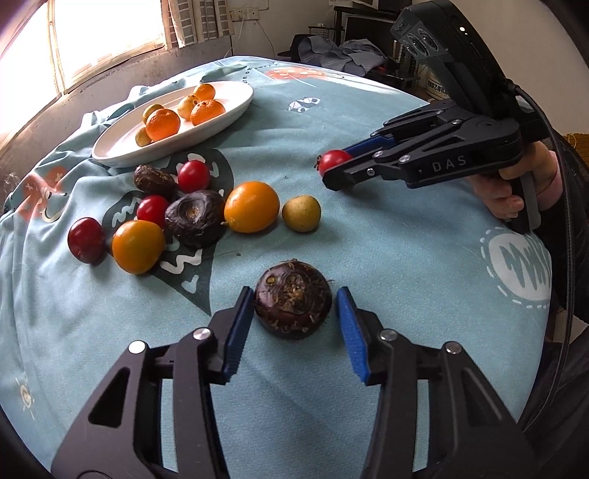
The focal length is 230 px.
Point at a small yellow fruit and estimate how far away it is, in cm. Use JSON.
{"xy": [301, 213], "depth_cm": 14.8}
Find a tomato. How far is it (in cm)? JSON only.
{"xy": [333, 161], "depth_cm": 16.5}
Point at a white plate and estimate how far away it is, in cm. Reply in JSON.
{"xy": [122, 146], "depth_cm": 24.7}
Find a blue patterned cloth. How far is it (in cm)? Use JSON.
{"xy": [405, 258], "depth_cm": 14.3}
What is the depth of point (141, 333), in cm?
11.2
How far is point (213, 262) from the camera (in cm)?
14.7
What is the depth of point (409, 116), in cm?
16.1
